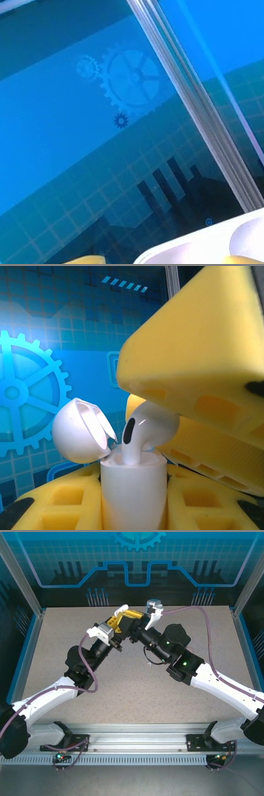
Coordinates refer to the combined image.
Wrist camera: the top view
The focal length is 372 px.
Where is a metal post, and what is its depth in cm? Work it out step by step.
Position in the image: (175, 67)
Endpoints: (160, 62), (183, 49)
Apparent span = √((183 − 160)² + (62 − 49)²) = 26 px
Real span ≈ 5.6 cm
Distance = focal length × real span ÷ apparent span = 372 × 5.6 ÷ 26 = 80.1 cm
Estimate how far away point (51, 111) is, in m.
0.666
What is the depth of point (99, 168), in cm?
70.3
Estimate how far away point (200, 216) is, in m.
0.813
